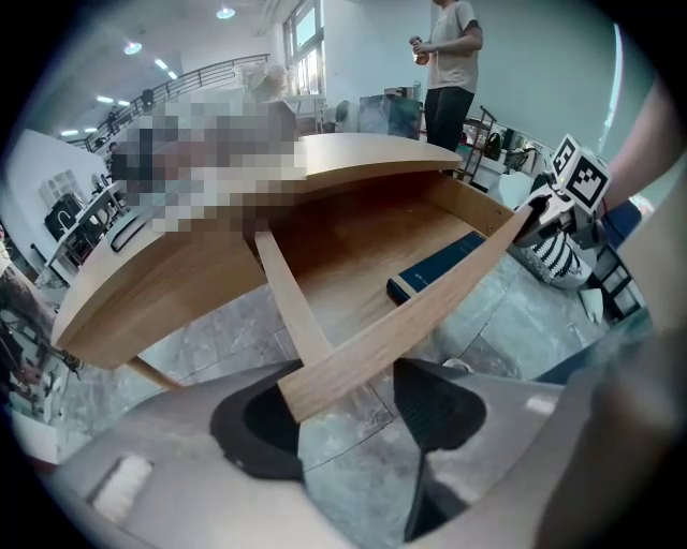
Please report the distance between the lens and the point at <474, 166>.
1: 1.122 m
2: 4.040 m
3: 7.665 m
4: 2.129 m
1
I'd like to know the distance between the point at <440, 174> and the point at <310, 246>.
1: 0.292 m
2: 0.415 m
1
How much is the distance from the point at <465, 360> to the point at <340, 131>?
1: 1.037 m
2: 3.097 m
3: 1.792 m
2
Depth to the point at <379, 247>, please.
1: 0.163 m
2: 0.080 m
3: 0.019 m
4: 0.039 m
1
